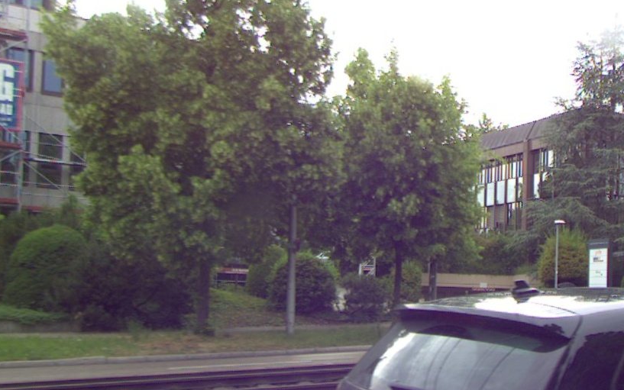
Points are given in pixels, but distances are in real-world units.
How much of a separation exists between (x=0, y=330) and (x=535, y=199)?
3037 cm

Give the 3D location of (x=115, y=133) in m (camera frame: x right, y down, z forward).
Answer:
(-4.94, -1.45, 19.73)

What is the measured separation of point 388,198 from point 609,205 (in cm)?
2517

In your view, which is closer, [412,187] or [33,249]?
[412,187]

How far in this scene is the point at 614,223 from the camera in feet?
133

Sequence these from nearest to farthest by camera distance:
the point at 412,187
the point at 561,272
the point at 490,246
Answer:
1. the point at 412,187
2. the point at 561,272
3. the point at 490,246

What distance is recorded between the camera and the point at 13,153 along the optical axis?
104 ft

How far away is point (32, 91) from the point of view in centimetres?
3239

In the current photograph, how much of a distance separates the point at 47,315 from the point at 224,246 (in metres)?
5.47

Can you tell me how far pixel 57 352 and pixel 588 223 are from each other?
1461 inches

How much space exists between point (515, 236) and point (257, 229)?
3254 cm

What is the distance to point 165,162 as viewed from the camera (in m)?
19.6

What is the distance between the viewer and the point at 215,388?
1015 cm

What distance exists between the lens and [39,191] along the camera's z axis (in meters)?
31.4

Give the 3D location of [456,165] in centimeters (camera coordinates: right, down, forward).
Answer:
(455, -89, 2342)

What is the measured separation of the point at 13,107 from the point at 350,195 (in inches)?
549

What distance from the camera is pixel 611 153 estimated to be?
42.3 metres

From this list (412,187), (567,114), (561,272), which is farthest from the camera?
(567,114)

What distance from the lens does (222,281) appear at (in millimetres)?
33365

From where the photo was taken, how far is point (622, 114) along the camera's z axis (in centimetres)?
4139

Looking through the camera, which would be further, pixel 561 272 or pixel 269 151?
pixel 561 272

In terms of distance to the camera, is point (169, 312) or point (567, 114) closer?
point (169, 312)

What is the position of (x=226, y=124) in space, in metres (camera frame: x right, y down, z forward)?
(-2.04, -1.63, 18.69)
